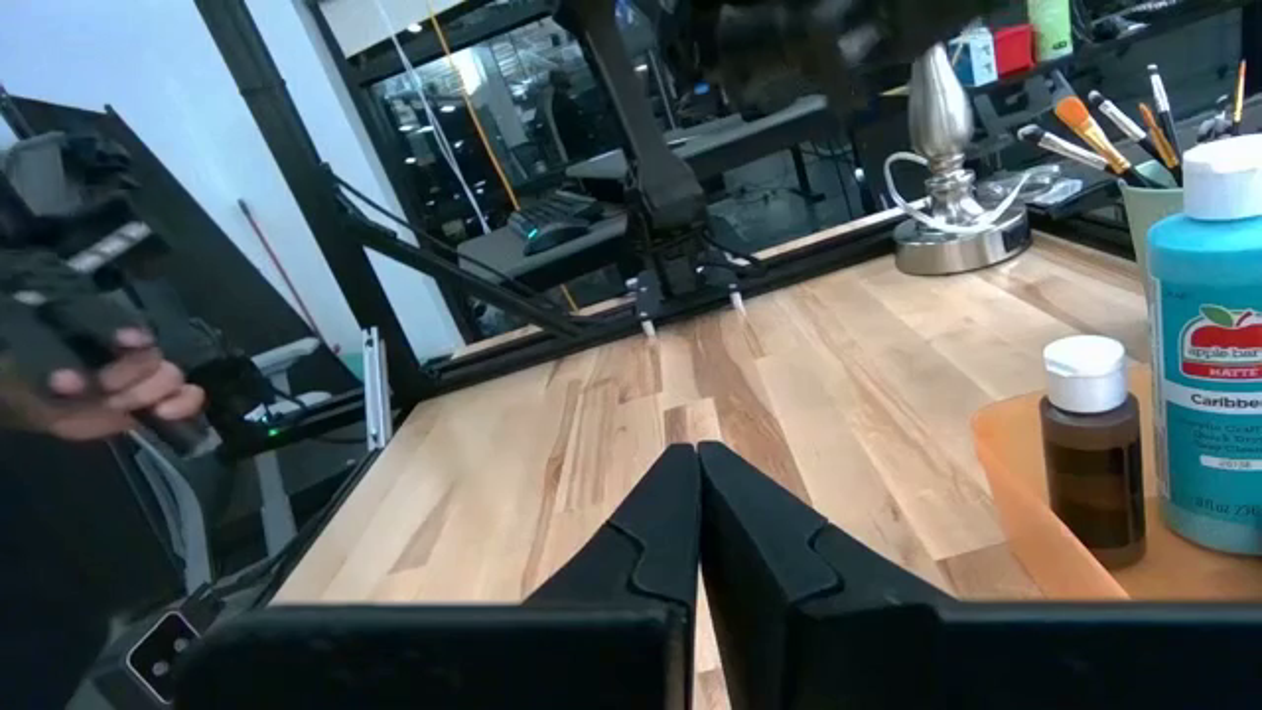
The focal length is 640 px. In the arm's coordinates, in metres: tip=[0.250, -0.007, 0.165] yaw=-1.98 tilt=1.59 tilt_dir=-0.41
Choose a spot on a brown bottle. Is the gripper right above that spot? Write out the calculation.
Brown bottle: at (1089, 407)
Where the gripper would land: below the picture
Error right in the picture ≈ 0.137 m
Error up in the picture ≈ 0.129 m
Picture right, in the arm's axes = (cos(yaw), sin(yaw)) = (cos(-1.98), sin(-1.98)) = (-0.398, -0.917)
Picture up, in the arm's axes = (-sin(yaw), cos(yaw)) = (0.917, -0.398)
Move = error right × picture right + error up × picture up = 0.137 × (-0.398, -0.917) + 0.129 × (0.917, -0.398) = (0.064, -0.177) m
New position = tip + move = (0.250, -0.007) + (0.064, -0.177) = (0.314, -0.184) m
Distance to move = √(0.064² + (-0.177)²) = 0.188 m
Lined up (within 0.02 m)? 0.188 ≥ 0.02, so no
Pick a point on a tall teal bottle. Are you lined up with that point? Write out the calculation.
Tall teal bottle: at (1207, 243)
Where the gripper would land: below the picture
Error right in the picture ≈ 0.177 m
Error up in the picture ≈ 0.122 m
Picture right, in the arm's axes = (cos(yaw), sin(yaw)) = (cos(-1.98), sin(-1.98)) = (-0.398, -0.917)
Picture up, in the arm's axes = (-sin(yaw), cos(yaw)) = (0.917, -0.398)
Move = error right × picture right + error up × picture up = 0.177 × (-0.398, -0.917) + 0.122 × (0.917, -0.398) = (0.041, -0.211) m
New position = tip + move = (0.250, -0.007) + (0.041, -0.211) = (0.291, -0.218) m
Distance to move = √(0.041² + (-0.211)²) = 0.215 m
Lined up (within 0.02 m)? 0.215 ≥ 0.02, so no
